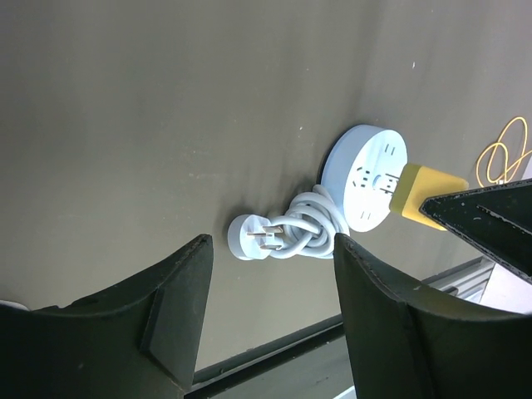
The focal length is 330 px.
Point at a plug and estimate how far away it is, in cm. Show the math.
Pixel: (252, 240)
Endpoints: (255, 215), (255, 258)
Apparent size = 258 − 215 = 43 px
Actual size ≈ 3.3 cm
Depth = focal length × actual size ÷ apparent size = 330 × 3.3 ÷ 43 = 25.3 cm
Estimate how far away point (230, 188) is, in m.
0.24
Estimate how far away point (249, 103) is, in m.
0.23
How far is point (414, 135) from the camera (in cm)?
37.2
